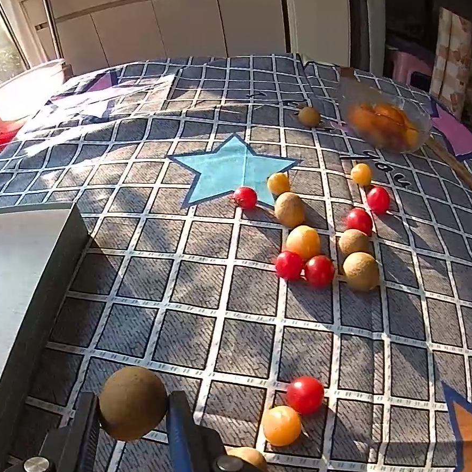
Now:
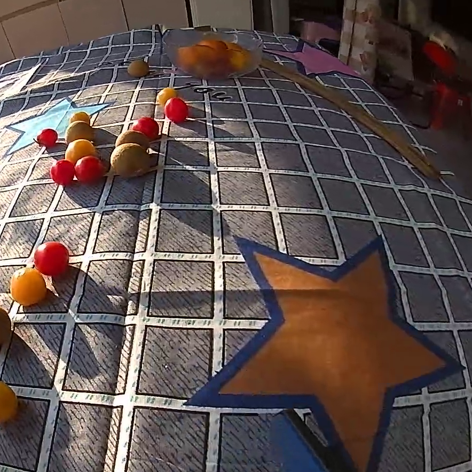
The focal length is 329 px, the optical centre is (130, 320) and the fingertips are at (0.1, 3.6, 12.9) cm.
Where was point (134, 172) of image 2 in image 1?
[367, 288]
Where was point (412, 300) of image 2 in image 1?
out of view
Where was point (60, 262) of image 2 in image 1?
[316, 402]
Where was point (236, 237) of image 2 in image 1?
[443, 384]
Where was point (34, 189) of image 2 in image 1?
[250, 274]
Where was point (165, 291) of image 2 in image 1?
[399, 442]
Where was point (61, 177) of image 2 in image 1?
[287, 270]
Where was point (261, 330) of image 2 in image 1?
out of view
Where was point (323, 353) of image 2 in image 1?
out of view
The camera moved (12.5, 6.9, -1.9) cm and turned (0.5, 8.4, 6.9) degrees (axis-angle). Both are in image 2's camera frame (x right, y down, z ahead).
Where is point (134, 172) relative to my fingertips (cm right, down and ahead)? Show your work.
In image 1: (367, 288)
Lens distortion: too large to triangulate
Estimated depth ≈ 21.9 cm
Right of the camera ≈ 0.3 cm
Down from the camera ≈ -10.6 cm
From the fingertips = (right, down, depth) - fingertips = (0.3, -10.6, 21.9) - (0.1, 3.6, 12.9) = (0.2, -14.2, 9.0) cm
Between the fingers? no
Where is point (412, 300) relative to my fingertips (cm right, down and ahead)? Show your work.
In image 1: out of view, so can't triangulate
Estimated depth ≈ 14.3 cm
Right of the camera ≈ 17.0 cm
Down from the camera ≈ -1.2 cm
From the fingertips = (right, down, depth) - fingertips = (17.0, -1.2, 14.3) - (0.1, 3.6, 12.9) = (16.9, -4.8, 1.4) cm
Between the fingers? no
